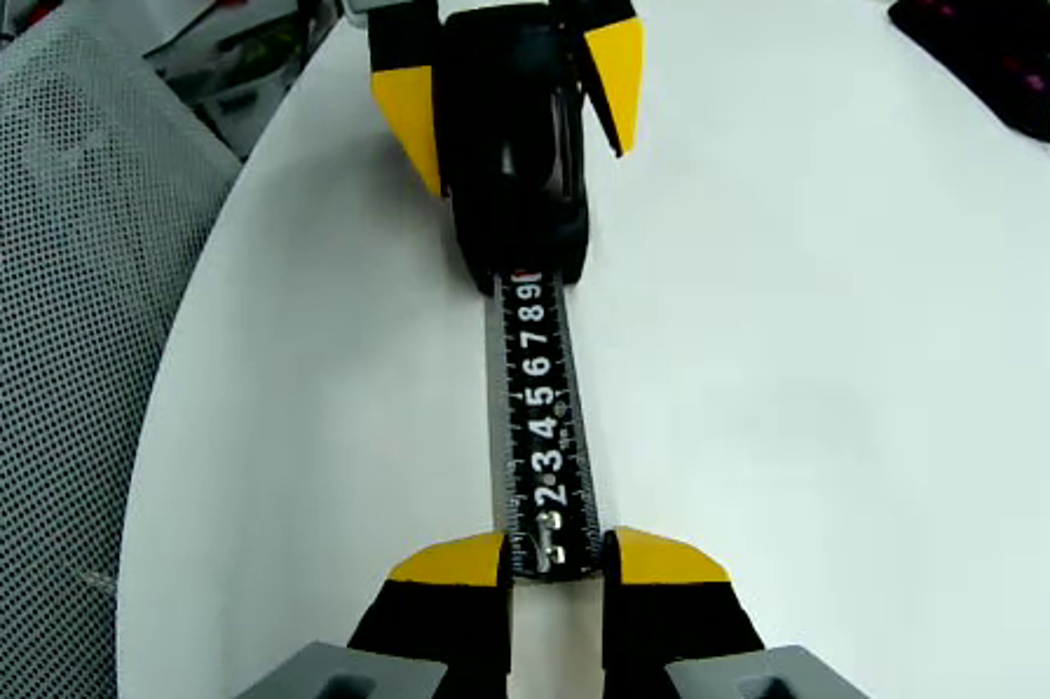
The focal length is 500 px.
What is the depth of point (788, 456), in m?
0.138
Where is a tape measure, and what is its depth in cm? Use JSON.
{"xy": [549, 517], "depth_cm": 11.7}
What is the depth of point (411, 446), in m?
0.145
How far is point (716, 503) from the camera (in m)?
0.131
